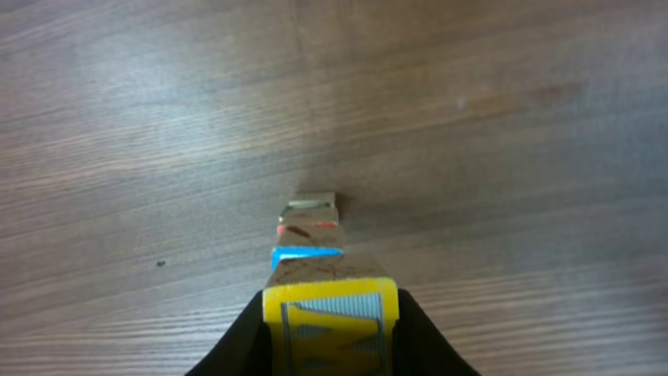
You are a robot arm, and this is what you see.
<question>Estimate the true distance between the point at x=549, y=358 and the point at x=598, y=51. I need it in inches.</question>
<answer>9.3 in</answer>
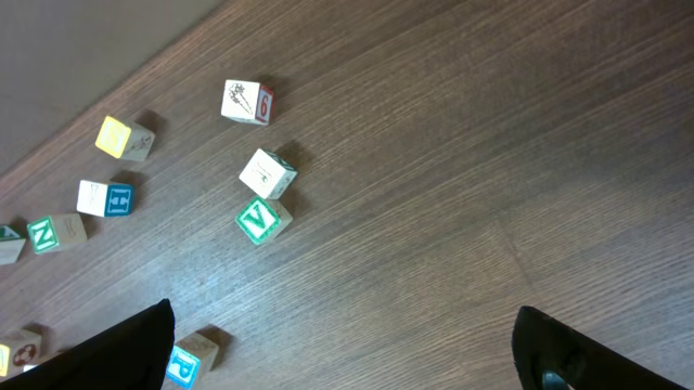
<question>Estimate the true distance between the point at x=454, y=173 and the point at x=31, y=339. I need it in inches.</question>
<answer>17.6 in</answer>
